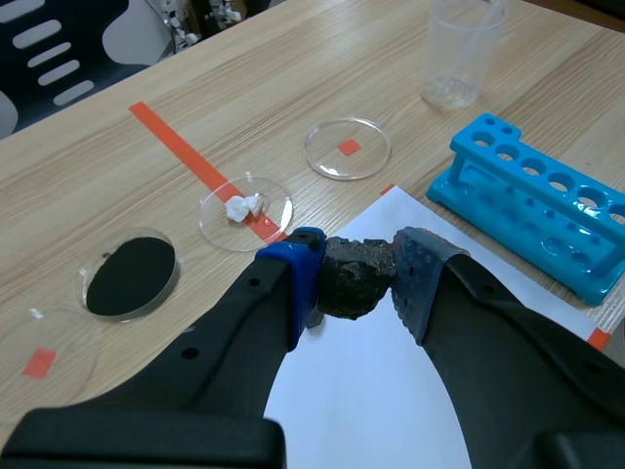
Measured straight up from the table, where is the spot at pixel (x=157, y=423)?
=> About 229 millimeters
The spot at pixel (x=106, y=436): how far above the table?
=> About 229 millimeters
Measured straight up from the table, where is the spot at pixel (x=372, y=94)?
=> About 0 millimeters
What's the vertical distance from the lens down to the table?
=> About 280 millimeters
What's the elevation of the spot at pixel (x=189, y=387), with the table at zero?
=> About 215 millimeters
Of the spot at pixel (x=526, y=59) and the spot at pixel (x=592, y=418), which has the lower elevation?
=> The spot at pixel (x=526, y=59)
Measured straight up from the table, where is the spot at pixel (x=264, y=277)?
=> About 192 millimeters
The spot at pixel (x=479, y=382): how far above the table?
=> About 180 millimeters
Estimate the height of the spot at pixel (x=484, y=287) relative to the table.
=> About 197 millimeters
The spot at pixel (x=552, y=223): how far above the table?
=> About 18 millimeters
